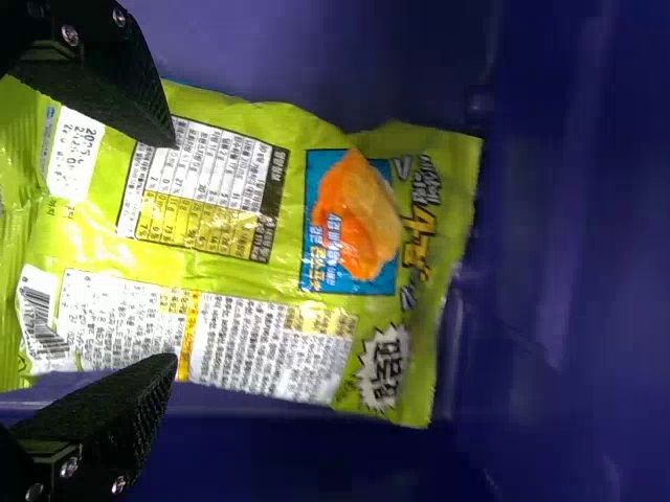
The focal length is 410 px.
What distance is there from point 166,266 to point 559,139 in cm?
18.2

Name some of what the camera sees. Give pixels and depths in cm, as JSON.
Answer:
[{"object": "snack bag", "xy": [262, 302], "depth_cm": 19.2}]

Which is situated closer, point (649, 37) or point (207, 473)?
point (649, 37)

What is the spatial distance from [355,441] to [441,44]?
23.2 centimetres

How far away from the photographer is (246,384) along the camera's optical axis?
20.1 centimetres

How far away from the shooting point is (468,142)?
22.5 cm

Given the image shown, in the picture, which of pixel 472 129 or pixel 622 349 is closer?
pixel 622 349

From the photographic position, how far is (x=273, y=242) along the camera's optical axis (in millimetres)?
190

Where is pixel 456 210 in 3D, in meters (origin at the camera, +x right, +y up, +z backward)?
(0.063, 0.020, -0.222)

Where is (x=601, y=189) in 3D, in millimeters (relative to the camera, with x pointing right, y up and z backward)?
(100, 23, -156)

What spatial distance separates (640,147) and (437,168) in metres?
0.093

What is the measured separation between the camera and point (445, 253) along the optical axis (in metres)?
0.224

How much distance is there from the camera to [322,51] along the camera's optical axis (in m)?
0.226

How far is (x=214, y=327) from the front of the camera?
190mm

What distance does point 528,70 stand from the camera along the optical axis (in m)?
0.205

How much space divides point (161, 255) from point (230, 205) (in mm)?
37

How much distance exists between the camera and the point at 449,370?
254 millimetres
